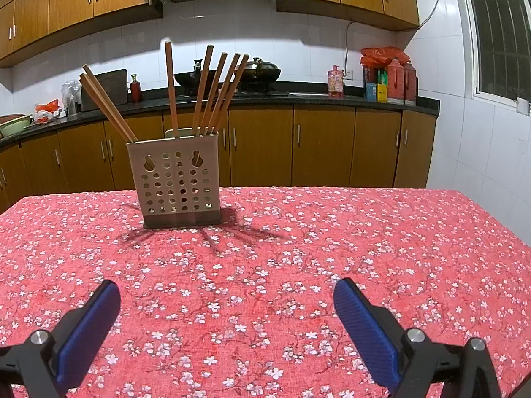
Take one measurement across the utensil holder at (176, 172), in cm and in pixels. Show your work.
Actual size ≈ 12.9 cm
Opposite edges: (133, 181), (218, 175)
Size in pixels = sqrt((218 - 133)^2 + (181 - 175)^2) = 85 px
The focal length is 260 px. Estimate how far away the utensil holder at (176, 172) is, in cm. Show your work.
Depth = focal length * actual size / size in pixels = 260 * 12.9 / 85 = 39.5 cm
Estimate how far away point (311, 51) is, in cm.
170.5
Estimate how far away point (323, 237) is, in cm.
36.8
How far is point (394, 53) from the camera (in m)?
1.47
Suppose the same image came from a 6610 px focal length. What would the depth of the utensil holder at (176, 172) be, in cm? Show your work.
Depth = focal length * actual size / size in pixels = 6610 * 12.9 / 85 = 1003.2 cm
